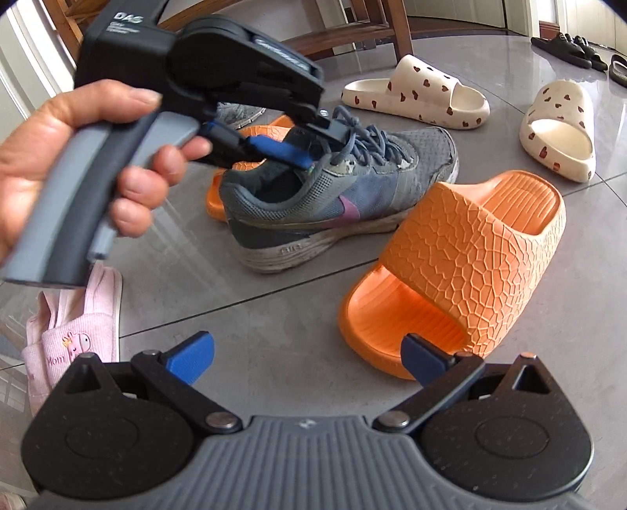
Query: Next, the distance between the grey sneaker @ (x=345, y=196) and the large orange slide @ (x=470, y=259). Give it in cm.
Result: 10.3 centimetres.
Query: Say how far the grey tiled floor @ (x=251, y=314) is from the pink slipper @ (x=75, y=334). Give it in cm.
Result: 21.3 centimetres.
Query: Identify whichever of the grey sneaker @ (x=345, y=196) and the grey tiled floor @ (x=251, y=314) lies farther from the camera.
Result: The grey tiled floor.
